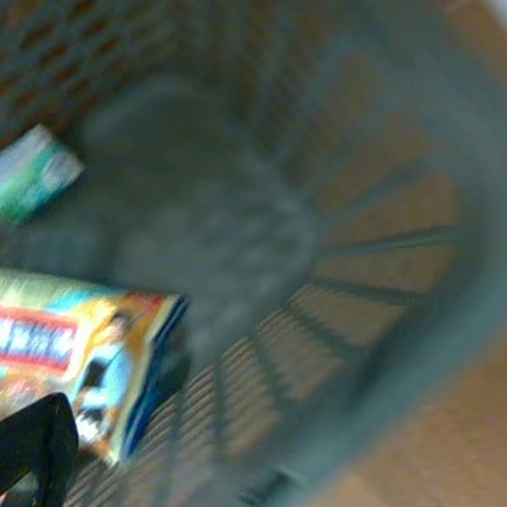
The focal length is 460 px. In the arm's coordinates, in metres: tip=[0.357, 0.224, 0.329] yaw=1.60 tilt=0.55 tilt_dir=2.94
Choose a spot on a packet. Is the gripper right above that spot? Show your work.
Packet: pixel (7, 337)
Going straight down, the gripper lands at: (253, 320)
Gap right in the picture ≈ -0.187 m
Gap up in the picture ≈ -0.012 m
Picture right, in the arm's axes = (cos(yaw), sin(yaw)) = (cos(1.60), sin(1.60)) = (-0.029, 1.000)
Picture up, in the arm's axes = (-sin(yaw), cos(yaw)) = (-1.000, -0.029)
Move = gap right * picture right + gap up * picture up = -0.187 * (-0.029, 1.000) + (-0.012) * (-1.000, -0.029) = (0.017, -0.187) m
New position = tip + move = (0.357, 0.224) + (0.017, -0.187) = (0.374, 0.037) m
Length of the move = sqrt(0.017^2 + (-0.187)^2) = 0.188 m
Lined up (within 0.02 m)? 0.188 >= 0.02, so no
